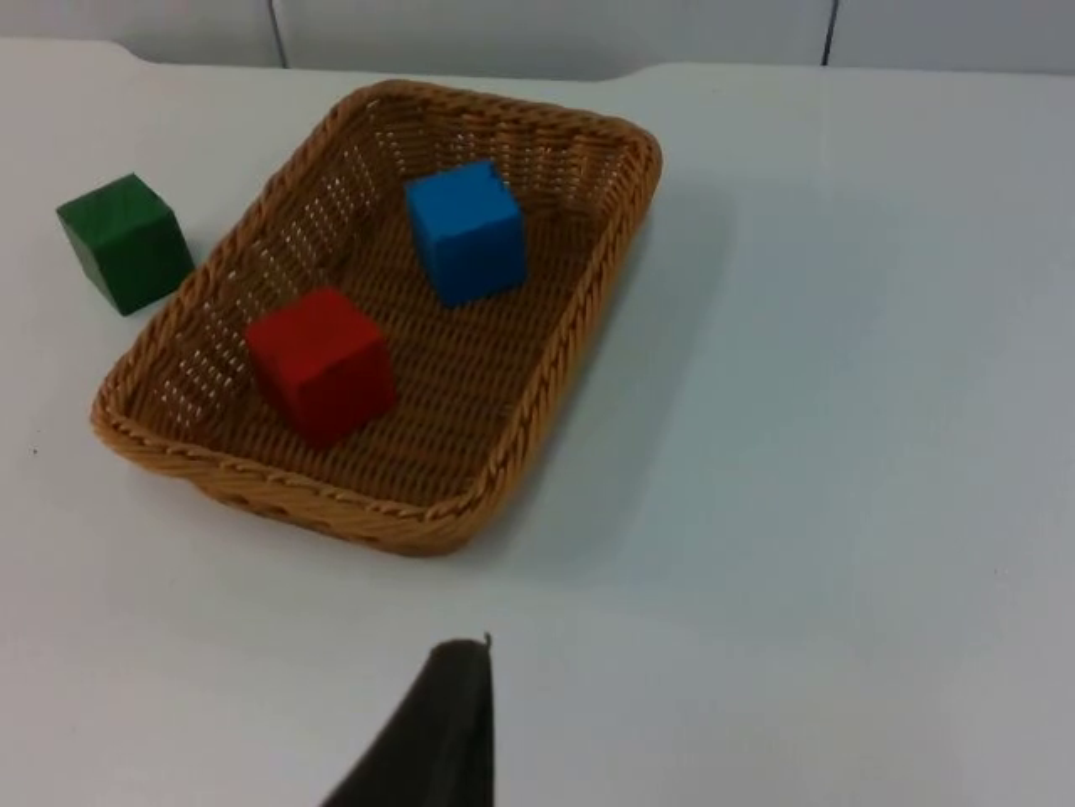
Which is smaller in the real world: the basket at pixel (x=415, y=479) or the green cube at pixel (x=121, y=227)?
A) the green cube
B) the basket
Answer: A) the green cube
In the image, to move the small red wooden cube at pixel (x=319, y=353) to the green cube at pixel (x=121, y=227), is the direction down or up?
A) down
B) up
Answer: B) up
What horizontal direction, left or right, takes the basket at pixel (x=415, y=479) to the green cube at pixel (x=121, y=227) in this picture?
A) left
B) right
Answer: A) left
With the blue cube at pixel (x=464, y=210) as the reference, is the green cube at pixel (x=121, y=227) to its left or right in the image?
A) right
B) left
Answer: B) left
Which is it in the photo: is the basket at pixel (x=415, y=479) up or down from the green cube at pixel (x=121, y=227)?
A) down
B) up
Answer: A) down
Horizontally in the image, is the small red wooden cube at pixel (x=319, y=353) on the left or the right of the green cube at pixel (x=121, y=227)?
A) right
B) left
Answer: A) right
